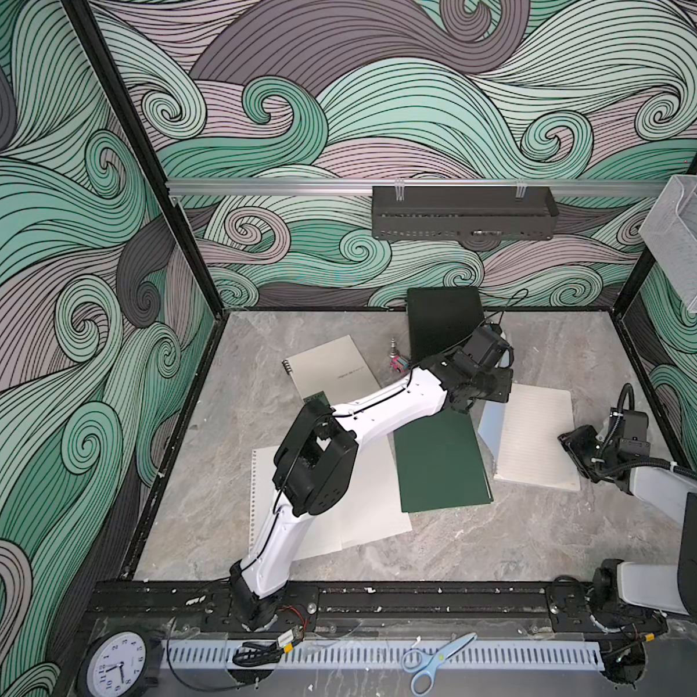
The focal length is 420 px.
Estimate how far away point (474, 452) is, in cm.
94.7
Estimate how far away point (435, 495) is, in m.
0.888
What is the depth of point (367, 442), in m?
0.555
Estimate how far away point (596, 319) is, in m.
1.219
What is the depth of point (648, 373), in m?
1.148
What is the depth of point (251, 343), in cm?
116.2
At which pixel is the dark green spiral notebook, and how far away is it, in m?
(440, 462), 0.931 m
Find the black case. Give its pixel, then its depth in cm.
(437, 315), 116.6 cm
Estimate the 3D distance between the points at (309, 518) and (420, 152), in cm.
76.9
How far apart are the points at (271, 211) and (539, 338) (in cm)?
78.3
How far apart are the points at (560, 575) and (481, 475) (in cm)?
22.8
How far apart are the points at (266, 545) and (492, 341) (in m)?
0.451
